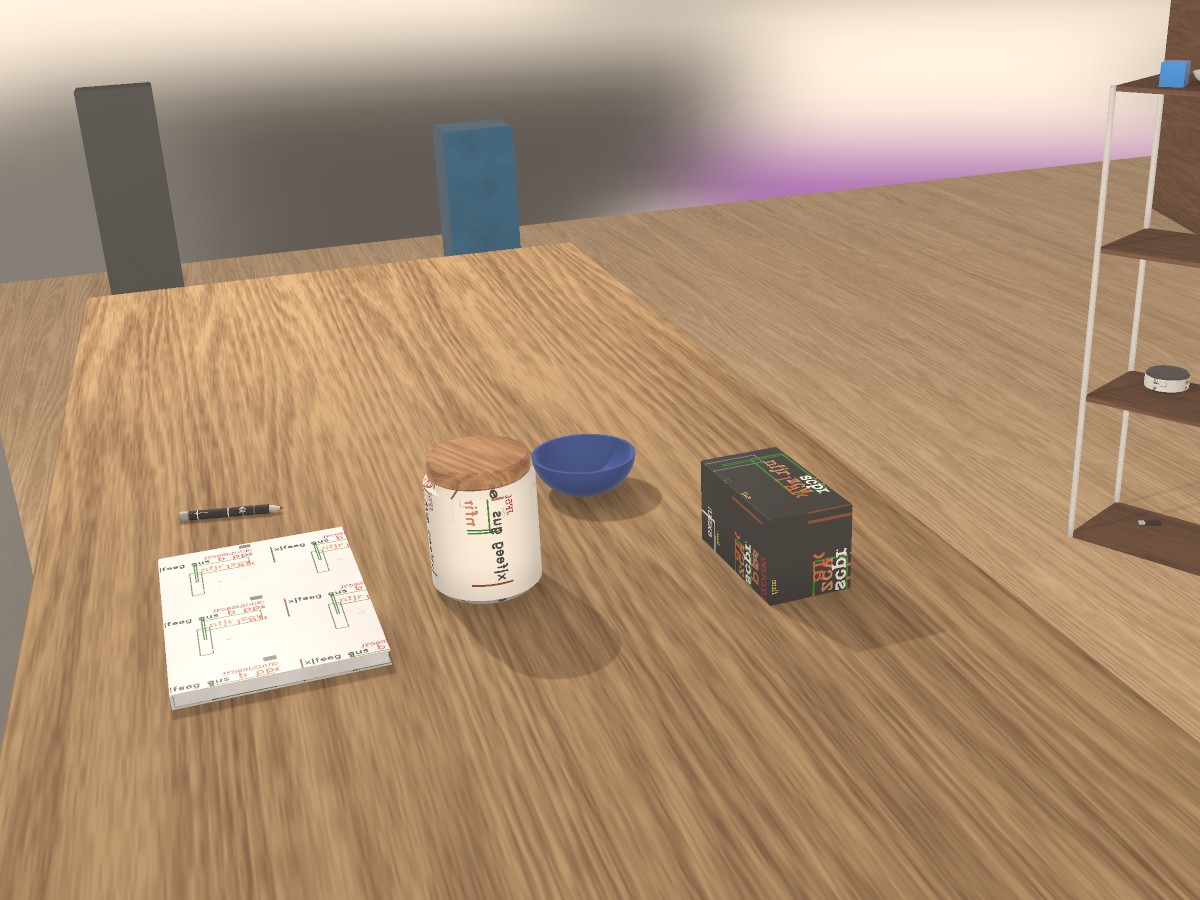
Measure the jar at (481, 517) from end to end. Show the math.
True size ≈ 13.2 cm
Edges: (476, 436), (488, 603)
Size in pixels = √((488 - 476)² + (603 - 436)²) = 167 px
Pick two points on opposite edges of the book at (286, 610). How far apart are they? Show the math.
True size ≈ 15.4 cm
Edges: (164, 634), (368, 594)
Size in pixels = √((368 - 164)² + (634 - 594)²) = 208 px
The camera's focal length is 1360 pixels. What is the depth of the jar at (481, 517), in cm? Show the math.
Depth = focal length · true size / size in pixels = 1360 · 13.2 / 167 = 107.5 cm
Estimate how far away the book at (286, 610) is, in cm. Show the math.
Depth = focal length · true size / size in pixels = 1360 · 15.4 / 208 = 100.7 cm
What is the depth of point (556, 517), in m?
1.21
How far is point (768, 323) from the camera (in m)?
4.34
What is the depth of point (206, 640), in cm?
100.6
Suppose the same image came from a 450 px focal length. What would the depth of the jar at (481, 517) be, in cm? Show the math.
Depth = focal length · true size / size in pixels = 450 · 13.2 / 167 = 35.6 cm
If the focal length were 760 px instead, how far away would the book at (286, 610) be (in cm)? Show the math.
Depth = focal length · true size / size in pixels = 760 · 15.4 / 208 = 56.3 cm
